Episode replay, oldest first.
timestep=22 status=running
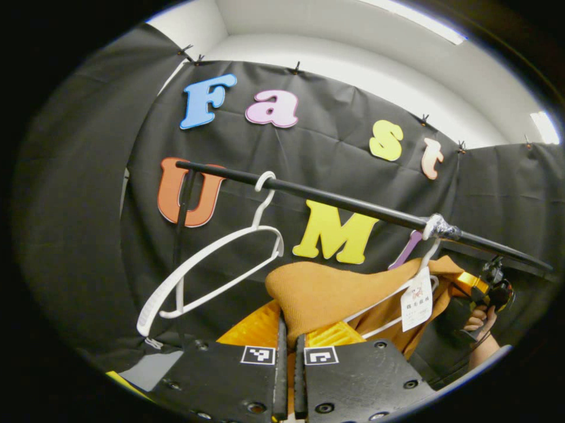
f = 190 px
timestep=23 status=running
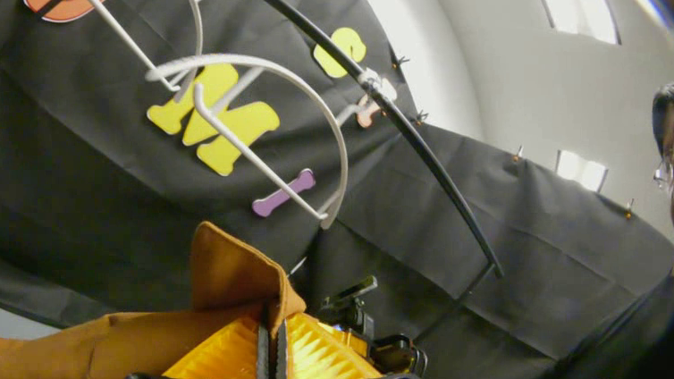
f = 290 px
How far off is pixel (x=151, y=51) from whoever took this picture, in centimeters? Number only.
49.4
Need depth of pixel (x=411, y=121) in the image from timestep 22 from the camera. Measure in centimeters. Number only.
63.0
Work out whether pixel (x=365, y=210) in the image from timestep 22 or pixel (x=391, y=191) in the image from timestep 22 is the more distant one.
pixel (x=391, y=191) in the image from timestep 22
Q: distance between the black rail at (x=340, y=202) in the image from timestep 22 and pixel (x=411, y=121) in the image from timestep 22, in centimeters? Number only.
83.9
